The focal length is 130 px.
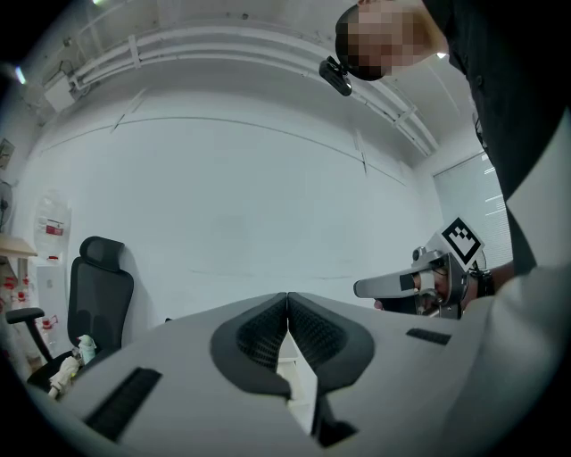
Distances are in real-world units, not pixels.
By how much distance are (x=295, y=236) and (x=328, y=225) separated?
0.26 meters

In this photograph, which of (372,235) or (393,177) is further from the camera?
(393,177)

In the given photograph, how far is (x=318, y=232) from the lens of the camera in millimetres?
871

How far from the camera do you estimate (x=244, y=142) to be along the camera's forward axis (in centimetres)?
83.8

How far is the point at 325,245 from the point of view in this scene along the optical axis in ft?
2.84

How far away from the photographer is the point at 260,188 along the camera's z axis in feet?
2.65

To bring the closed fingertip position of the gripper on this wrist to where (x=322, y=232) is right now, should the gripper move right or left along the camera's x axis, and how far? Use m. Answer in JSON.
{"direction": "right", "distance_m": 0.243}

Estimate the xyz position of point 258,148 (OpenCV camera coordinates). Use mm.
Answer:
(-188, -562, 858)

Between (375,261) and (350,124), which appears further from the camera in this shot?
(350,124)

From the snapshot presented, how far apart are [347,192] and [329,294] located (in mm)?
788

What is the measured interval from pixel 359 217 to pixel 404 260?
30.70 inches

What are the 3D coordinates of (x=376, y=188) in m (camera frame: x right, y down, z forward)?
(0.906, -0.394, 1.164)

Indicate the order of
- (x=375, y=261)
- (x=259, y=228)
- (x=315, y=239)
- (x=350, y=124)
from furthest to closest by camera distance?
(x=350, y=124)
(x=375, y=261)
(x=315, y=239)
(x=259, y=228)

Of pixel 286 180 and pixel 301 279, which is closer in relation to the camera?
pixel 301 279

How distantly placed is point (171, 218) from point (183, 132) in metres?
0.65

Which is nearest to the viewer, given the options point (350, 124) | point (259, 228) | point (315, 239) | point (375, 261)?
point (259, 228)

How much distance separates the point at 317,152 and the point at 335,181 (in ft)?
0.96

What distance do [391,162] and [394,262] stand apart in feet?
4.33

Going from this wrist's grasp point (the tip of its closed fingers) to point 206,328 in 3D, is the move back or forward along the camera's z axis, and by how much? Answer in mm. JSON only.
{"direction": "back", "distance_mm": 52}

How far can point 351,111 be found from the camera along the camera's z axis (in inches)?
57.63

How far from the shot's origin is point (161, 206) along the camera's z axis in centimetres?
61.0

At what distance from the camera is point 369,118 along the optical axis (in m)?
1.49

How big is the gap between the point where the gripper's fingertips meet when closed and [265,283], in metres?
0.66

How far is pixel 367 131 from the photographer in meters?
1.43

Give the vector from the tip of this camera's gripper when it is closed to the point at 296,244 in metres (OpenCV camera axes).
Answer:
(0.063, 0.043, 0.699)

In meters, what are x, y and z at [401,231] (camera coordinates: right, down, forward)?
(1.262, 0.036, 1.186)

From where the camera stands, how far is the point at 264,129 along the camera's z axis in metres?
0.91
